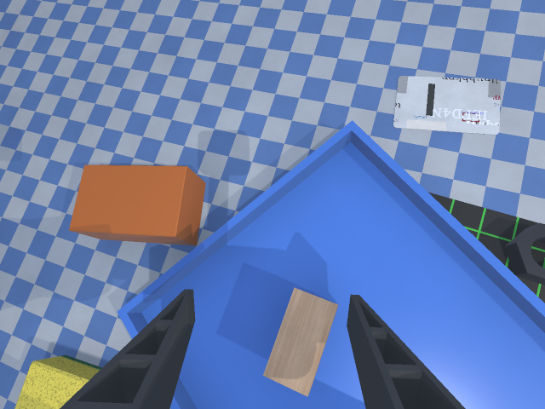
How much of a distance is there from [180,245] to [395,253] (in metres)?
0.191

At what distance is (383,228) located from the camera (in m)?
0.297

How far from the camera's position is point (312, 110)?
0.344 metres

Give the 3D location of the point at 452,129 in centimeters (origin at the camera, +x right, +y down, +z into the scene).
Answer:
(15.8, -6.6, 31.3)

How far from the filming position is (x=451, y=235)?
27.6cm

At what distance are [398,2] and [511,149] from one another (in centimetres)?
18.3

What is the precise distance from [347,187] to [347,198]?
0.010 m

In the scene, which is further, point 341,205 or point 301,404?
point 341,205

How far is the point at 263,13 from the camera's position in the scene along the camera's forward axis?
387 mm

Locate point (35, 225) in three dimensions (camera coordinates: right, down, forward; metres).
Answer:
(-0.249, 0.022, 0.367)

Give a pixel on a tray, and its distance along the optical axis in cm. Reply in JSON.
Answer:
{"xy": [381, 258], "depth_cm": 29.1}

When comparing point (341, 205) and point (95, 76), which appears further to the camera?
point (95, 76)

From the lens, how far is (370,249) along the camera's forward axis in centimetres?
29.4

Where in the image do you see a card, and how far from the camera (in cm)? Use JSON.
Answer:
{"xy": [448, 105], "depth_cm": 32.0}

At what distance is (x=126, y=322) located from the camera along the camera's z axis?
29.1 cm

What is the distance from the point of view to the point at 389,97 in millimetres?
333

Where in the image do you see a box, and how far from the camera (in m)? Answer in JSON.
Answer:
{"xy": [140, 204], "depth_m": 0.298}

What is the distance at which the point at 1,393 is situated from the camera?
1.062 ft

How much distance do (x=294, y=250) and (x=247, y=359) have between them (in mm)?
97

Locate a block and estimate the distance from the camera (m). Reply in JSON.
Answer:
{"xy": [301, 341], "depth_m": 0.238}
